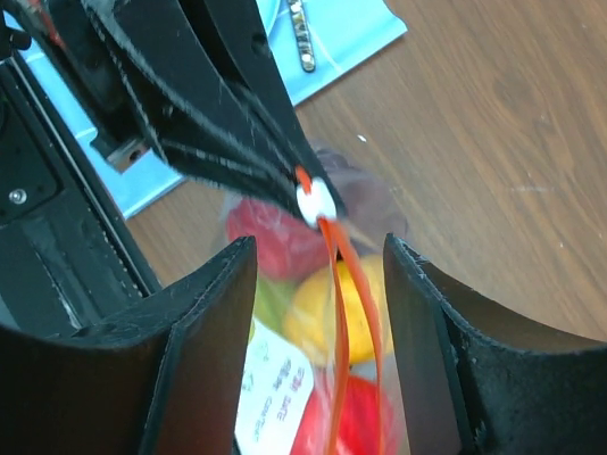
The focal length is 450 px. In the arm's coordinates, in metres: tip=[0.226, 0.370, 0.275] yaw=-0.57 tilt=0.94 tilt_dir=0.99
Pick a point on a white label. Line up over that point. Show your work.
White label: at (276, 387)
Going straight down, the gripper lands at: (318, 226)
Offset right in the image ≈ -0.022 m
Offset up in the image ≈ -0.084 m
Image right, in the arm's axes = (cos(yaw), sin(yaw)) = (cos(-0.57), sin(-0.57)) = (0.842, -0.540)
Image up, in the arm's axes = (-sin(yaw), cos(yaw)) = (0.540, 0.842)
Move = offset right × image right + offset up × image up = -0.022 × (0.842, -0.540) + (-0.084) × (0.540, 0.842) = (-0.064, -0.059) m
New position = tip + move = (0.226, 0.370) + (-0.064, -0.059) = (0.162, 0.311) m
Length of the move = √((-0.064)² + (-0.059)²) = 0.087 m
Lined up to begin with (within 0.02 m)? 0.087 ≥ 0.02, so no
